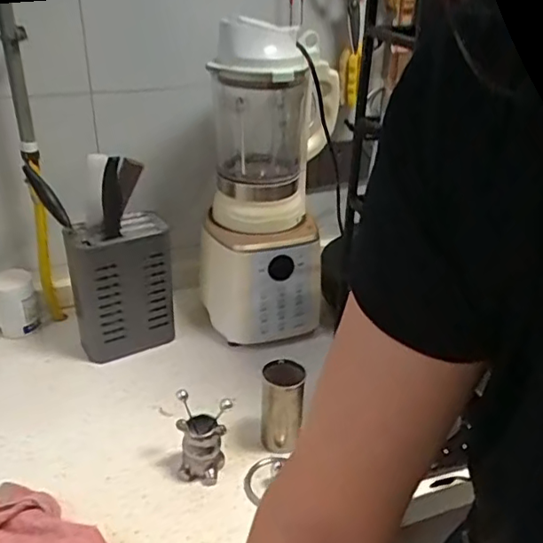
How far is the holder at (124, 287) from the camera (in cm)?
92.5
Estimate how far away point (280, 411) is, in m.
0.735
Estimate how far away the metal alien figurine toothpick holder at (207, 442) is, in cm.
72.2
